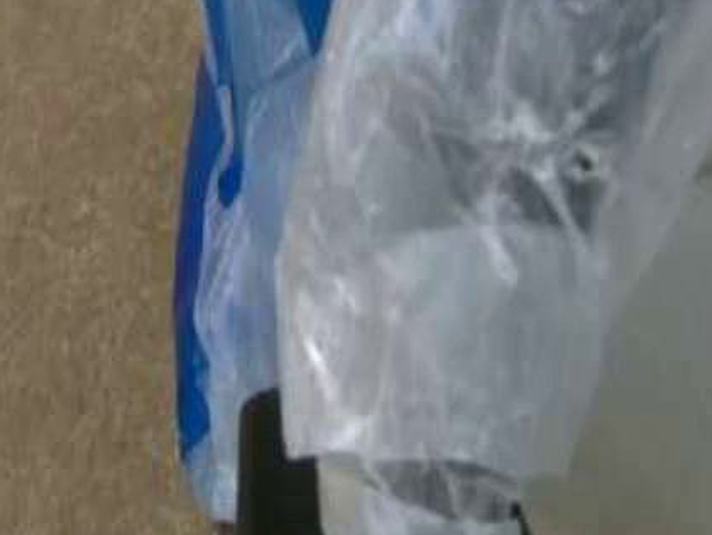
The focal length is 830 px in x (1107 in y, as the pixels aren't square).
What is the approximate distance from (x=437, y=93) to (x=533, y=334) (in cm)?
2.4

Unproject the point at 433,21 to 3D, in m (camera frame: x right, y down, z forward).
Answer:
(0.009, -0.021, 0.100)

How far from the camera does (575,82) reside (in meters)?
0.098

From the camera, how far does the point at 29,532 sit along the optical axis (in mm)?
344

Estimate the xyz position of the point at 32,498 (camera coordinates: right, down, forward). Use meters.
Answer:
(-0.143, 0.076, 0.348)

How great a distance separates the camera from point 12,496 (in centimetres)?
34.6

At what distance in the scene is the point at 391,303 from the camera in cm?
9.9

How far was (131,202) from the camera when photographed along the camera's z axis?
40.1cm

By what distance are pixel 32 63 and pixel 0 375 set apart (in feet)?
0.397

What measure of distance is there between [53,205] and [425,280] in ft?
1.080

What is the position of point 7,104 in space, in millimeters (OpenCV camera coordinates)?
(-170, -60, 395)

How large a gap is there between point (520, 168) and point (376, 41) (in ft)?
0.068

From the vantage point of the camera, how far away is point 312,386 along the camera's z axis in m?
0.103

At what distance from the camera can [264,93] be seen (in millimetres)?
152

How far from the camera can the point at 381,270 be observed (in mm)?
100

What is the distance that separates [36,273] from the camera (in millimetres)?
377

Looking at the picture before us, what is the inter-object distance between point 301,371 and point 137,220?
1.030 ft
